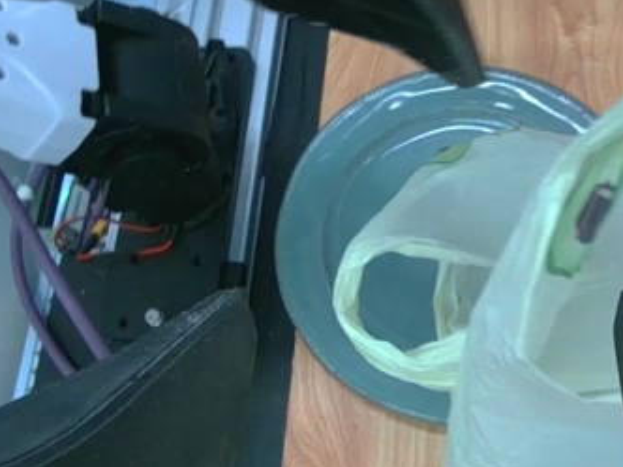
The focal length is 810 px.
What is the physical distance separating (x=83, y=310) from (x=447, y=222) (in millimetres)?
263

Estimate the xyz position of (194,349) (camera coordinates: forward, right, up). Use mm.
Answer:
(118, -16, -16)

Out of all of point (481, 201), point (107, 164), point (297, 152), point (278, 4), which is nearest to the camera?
point (278, 4)

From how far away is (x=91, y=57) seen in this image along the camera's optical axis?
0.405 meters

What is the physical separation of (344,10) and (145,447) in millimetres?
166

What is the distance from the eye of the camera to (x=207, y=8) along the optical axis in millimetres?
589

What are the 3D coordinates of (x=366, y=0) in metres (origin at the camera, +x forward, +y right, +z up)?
(0.229, 0.016, 0.066)

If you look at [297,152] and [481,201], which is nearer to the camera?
[481,201]

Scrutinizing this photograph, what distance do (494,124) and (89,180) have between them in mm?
239

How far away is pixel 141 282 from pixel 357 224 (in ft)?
0.447

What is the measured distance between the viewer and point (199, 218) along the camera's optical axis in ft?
1.698

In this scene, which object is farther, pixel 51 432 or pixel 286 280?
pixel 286 280

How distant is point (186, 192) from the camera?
0.486m

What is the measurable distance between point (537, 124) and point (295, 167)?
15.7 centimetres

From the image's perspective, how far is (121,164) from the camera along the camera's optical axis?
0.430m

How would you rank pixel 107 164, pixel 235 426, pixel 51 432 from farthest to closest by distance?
1. pixel 107 164
2. pixel 235 426
3. pixel 51 432

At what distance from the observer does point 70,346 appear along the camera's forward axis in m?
0.519

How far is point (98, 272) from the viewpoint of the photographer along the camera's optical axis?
52.4 centimetres

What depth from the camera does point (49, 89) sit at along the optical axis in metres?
0.387

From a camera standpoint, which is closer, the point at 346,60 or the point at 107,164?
the point at 107,164

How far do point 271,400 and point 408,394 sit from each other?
0.278 ft

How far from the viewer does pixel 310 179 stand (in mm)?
511

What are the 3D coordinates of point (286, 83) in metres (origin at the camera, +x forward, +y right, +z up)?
(0.553, -0.015, 0.101)
